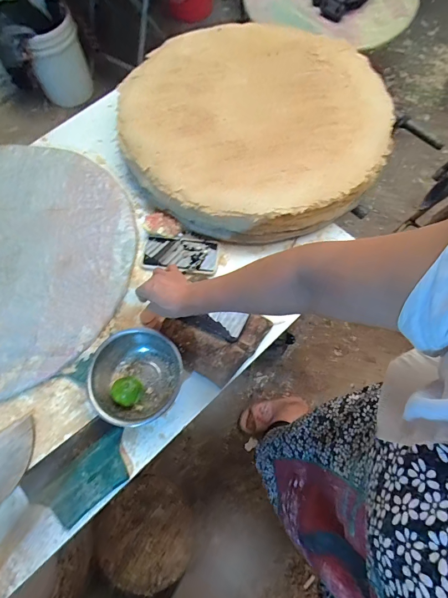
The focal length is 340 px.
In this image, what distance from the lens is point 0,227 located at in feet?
2.517

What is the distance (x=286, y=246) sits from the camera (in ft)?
2.440

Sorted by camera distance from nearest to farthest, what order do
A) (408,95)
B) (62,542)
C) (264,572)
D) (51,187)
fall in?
(62,542) < (51,187) < (264,572) < (408,95)

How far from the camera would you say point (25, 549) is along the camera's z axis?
21.61 inches

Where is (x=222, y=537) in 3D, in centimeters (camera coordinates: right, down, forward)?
(-0.5, 81.0, 114.3)

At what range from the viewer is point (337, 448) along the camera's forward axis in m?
0.483

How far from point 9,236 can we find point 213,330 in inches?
20.30

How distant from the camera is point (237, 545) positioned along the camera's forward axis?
44.73 inches

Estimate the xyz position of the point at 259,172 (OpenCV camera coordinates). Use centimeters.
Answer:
(7.4, -26.5, 70.7)

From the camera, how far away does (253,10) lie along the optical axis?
1.472 m

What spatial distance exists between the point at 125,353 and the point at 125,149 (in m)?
0.462

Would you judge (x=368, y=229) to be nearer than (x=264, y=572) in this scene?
No

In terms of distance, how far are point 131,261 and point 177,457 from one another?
809 mm

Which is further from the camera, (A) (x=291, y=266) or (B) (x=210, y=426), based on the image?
(B) (x=210, y=426)

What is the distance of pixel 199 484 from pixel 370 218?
1.322m

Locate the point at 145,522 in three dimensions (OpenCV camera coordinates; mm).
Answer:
(-220, 628, 946)

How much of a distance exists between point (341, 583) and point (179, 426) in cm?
32.2

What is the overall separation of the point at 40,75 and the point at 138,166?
1516mm

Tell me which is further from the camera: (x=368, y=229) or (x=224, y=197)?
(x=368, y=229)

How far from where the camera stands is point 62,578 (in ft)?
2.599

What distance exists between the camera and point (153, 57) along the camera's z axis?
84.5 centimetres

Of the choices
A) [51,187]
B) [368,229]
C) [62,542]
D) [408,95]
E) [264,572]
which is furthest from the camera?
[408,95]

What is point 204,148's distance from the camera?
2.417 ft
